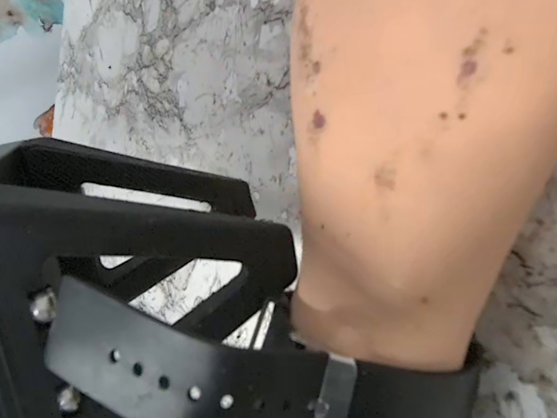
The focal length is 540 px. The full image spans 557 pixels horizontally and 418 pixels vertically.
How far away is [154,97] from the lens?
0.348 metres

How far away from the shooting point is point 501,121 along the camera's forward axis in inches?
3.94

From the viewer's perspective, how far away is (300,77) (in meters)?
0.132

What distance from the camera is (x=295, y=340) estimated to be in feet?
0.408

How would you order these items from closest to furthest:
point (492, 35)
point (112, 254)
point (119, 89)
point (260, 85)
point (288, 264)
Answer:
point (492, 35) < point (112, 254) < point (288, 264) < point (260, 85) < point (119, 89)

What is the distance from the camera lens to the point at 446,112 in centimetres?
10.4

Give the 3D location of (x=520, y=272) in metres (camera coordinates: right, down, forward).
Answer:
(0.059, 0.014, 0.132)

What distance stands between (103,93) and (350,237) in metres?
0.378

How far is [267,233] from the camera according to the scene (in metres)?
0.140

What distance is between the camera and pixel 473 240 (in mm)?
108

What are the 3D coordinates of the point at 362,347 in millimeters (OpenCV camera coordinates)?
(18, 28, 119)

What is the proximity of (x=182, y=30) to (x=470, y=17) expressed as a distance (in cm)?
24.0

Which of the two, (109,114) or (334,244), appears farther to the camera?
(109,114)

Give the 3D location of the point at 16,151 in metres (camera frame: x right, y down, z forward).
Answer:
(-0.081, -0.017, 0.165)

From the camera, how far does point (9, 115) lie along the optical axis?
63.5 centimetres

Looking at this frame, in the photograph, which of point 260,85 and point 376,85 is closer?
point 376,85

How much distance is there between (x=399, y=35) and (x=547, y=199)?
5.2cm

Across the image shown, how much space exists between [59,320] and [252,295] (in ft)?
0.158

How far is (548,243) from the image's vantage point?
127 millimetres

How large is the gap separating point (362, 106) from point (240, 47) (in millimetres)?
153

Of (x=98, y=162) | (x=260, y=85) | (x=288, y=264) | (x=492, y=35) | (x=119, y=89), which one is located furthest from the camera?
(x=119, y=89)

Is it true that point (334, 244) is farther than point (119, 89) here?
No
